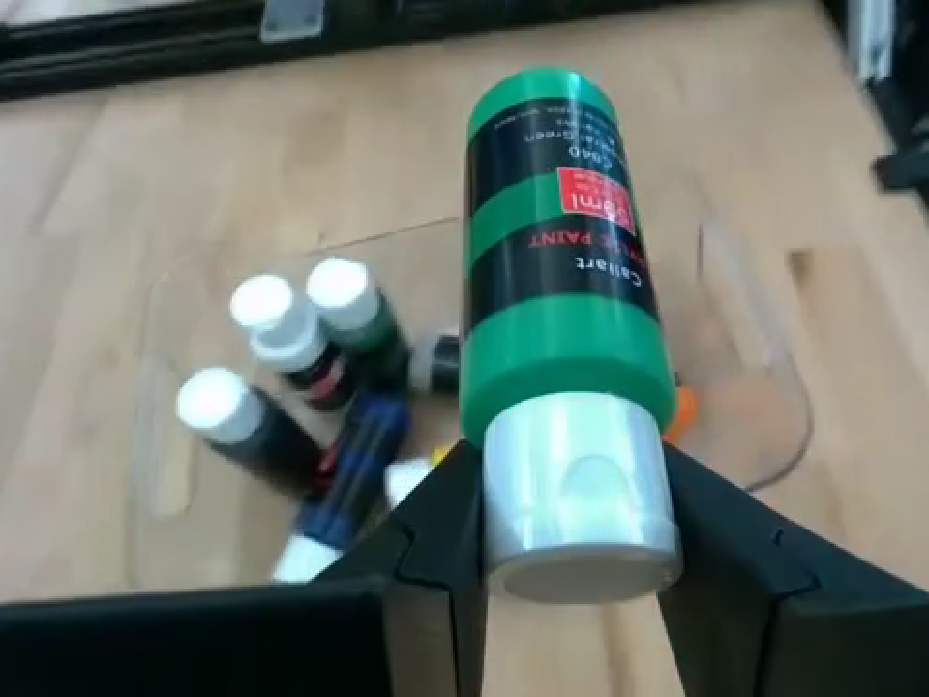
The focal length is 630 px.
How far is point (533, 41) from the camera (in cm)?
50.0
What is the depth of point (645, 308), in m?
0.101
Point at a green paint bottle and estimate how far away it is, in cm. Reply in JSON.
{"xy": [568, 397], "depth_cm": 8.8}
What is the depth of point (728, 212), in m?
0.400
